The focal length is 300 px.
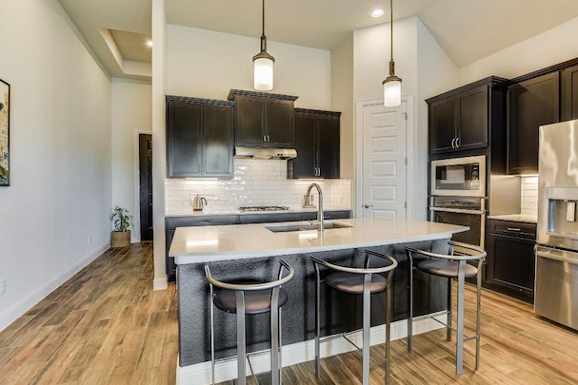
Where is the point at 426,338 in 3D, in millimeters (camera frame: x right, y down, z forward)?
(1118, 1195, 2453)

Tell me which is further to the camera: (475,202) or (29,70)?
(475,202)

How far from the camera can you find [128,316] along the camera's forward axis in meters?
2.90

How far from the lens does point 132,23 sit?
166 inches

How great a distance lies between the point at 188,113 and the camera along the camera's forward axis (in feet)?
13.2

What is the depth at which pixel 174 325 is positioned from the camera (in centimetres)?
272

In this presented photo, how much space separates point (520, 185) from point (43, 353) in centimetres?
514

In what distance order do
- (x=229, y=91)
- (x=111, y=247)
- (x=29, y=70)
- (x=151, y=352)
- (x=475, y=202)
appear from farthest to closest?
(x=111, y=247) → (x=229, y=91) → (x=475, y=202) → (x=29, y=70) → (x=151, y=352)

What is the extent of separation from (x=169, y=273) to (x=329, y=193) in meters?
2.80

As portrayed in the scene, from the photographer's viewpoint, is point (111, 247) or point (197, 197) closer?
point (197, 197)

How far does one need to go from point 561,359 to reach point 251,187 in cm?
382

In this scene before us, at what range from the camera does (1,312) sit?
256 centimetres

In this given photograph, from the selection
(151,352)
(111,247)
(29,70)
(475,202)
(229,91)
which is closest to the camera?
(151,352)

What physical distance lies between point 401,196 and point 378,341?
235cm

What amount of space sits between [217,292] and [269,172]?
3.13 metres

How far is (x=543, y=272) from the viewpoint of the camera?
2.82m

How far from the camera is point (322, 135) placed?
486 cm

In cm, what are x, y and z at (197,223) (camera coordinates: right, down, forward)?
(-119, 41, 390)

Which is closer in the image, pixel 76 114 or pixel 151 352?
pixel 151 352

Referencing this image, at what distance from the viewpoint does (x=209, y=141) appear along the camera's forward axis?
13.7ft

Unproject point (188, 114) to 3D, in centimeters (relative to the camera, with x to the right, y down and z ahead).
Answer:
(-136, -105, 403)

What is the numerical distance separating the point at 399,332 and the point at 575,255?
1663 mm

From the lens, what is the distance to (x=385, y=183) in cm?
438
